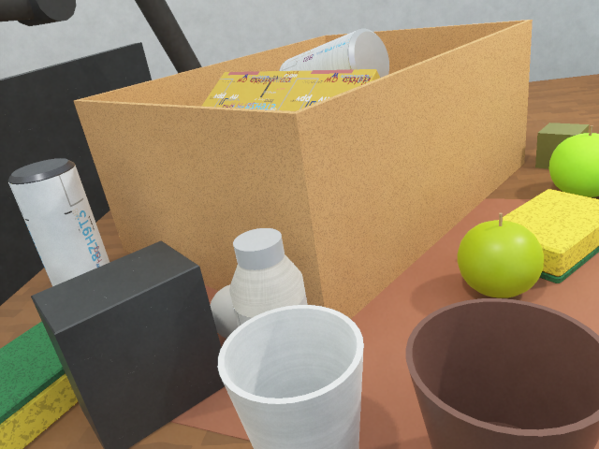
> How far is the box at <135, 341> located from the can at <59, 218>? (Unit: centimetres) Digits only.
18.1
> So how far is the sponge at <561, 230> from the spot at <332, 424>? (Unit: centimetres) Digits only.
28.4
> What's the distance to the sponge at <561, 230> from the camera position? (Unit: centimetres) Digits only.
40.2
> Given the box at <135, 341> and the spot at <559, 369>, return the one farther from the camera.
box at <135, 341>
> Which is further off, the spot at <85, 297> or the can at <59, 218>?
can at <59, 218>
